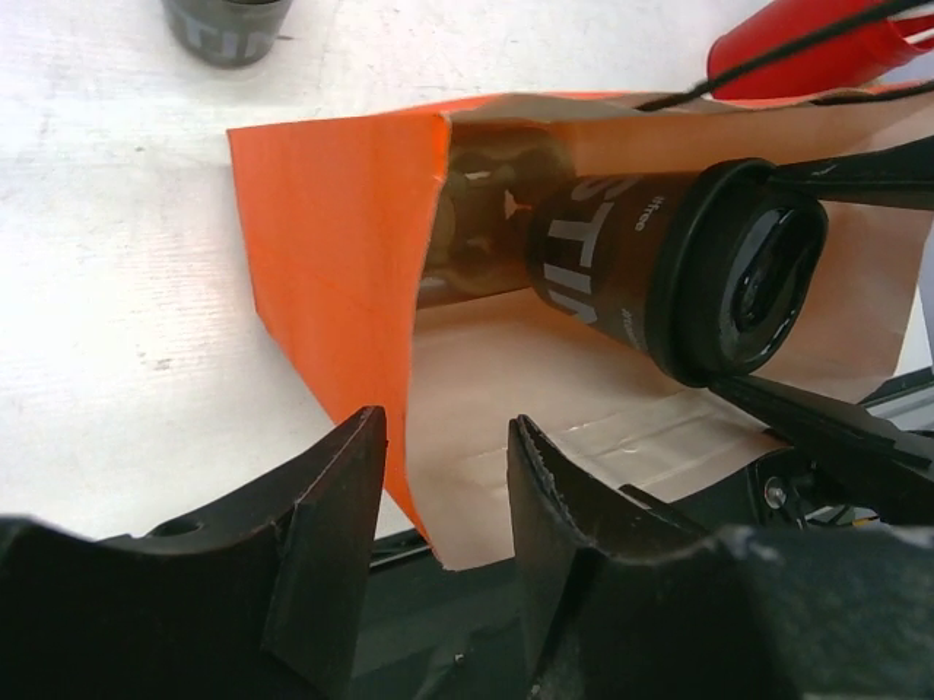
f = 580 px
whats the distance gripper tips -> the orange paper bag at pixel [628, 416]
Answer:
That's about 12.4 centimeters.
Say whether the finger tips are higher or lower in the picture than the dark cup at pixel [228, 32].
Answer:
In the picture, the finger tips appear lower than the dark cup at pixel [228, 32].
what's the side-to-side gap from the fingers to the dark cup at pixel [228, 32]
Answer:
Around 12.8 centimeters to the left.
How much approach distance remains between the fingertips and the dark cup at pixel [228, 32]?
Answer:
About 25.2 centimeters along the axis.
